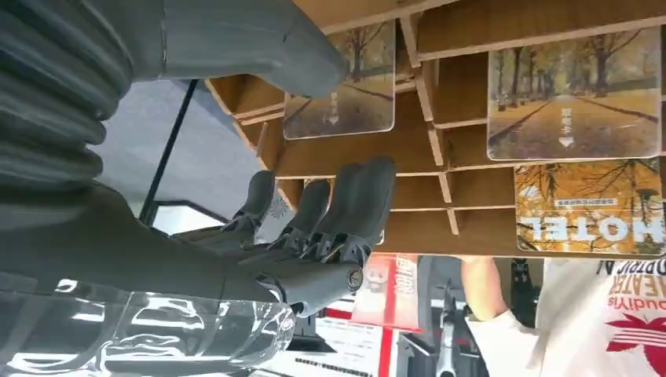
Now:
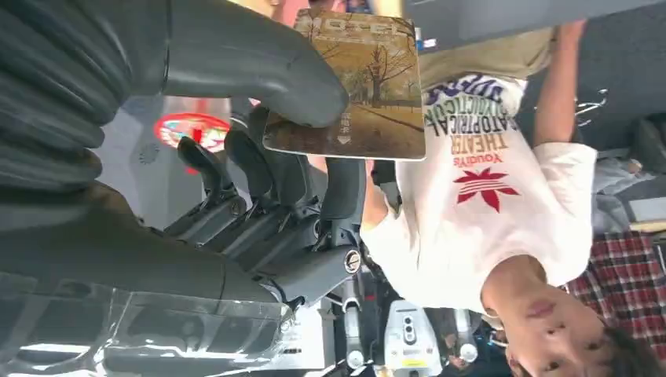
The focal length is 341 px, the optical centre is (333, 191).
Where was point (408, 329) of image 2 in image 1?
out of view
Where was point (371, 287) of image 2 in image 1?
[473, 359]
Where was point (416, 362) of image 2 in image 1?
out of view
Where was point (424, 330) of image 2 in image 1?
out of view
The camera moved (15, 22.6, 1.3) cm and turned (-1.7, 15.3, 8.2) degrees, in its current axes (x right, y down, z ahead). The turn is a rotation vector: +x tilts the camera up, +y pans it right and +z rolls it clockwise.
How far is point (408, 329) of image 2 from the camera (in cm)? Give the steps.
Match in image 1: out of view, so can't triangulate
Depth ≈ 185.2 cm
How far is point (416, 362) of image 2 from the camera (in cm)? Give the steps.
Match in image 1: out of view, so can't triangulate
Depth ≈ 179.3 cm
